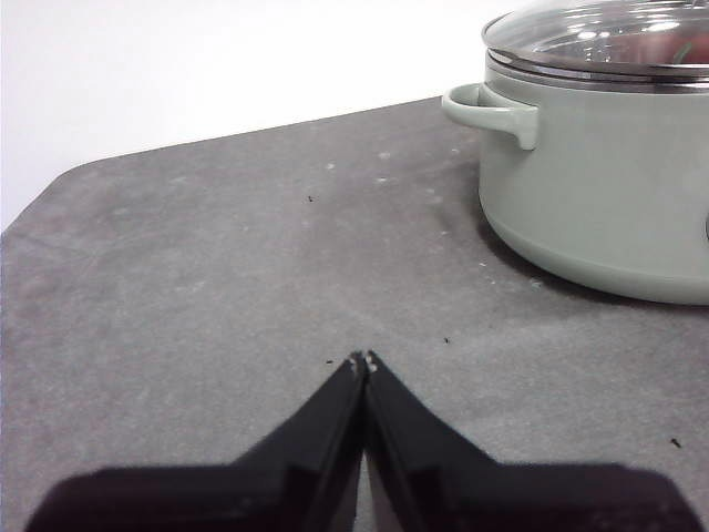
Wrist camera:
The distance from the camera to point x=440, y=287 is 35 cm.
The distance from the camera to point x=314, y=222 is 47 cm.
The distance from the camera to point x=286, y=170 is 59 cm.
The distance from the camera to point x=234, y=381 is 30 cm.
